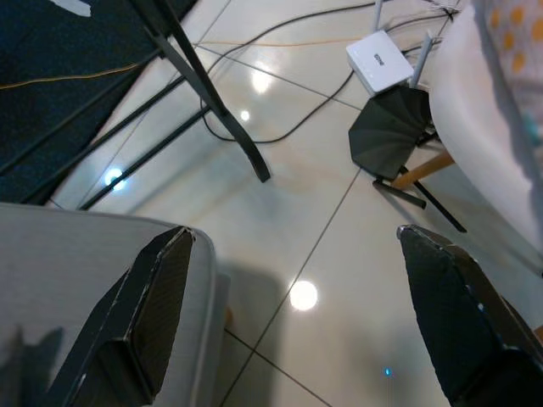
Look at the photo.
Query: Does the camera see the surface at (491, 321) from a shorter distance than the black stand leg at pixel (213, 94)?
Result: yes
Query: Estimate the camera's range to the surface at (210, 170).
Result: 82.6 centimetres
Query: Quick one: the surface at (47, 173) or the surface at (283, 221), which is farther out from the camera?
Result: the surface at (47, 173)
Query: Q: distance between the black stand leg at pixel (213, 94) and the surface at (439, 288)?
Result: 69.8 centimetres
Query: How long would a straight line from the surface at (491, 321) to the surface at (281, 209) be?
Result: 69.9 centimetres
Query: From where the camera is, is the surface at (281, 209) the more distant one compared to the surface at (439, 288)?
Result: yes
